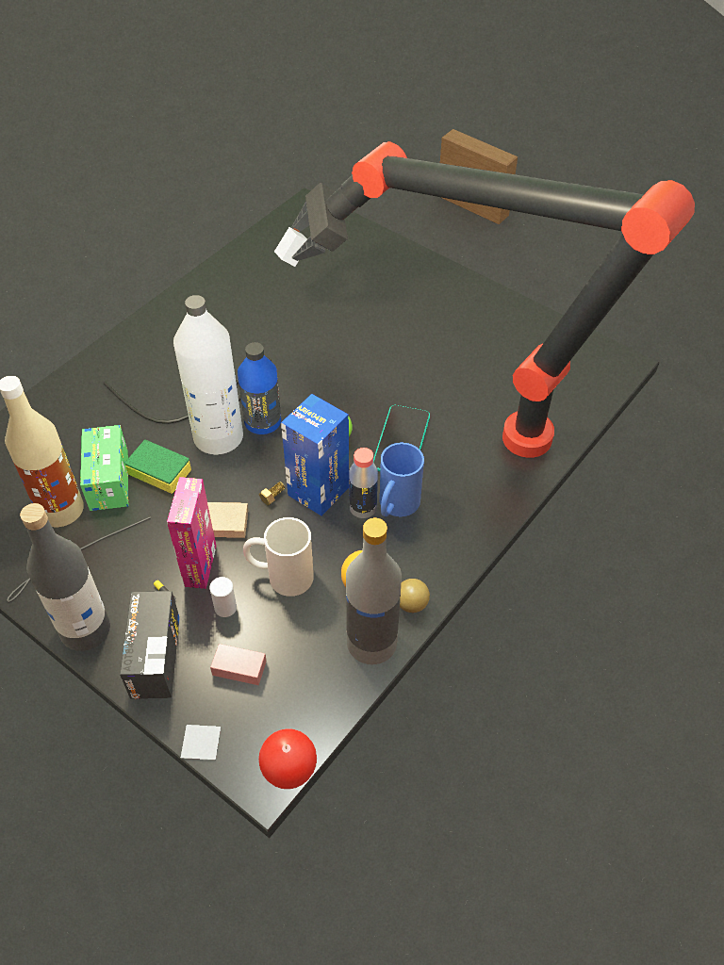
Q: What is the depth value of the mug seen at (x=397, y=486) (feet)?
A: 5.0 feet.
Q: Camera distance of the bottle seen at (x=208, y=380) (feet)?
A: 5.0 feet.
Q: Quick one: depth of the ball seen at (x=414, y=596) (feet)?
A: 4.8 feet.
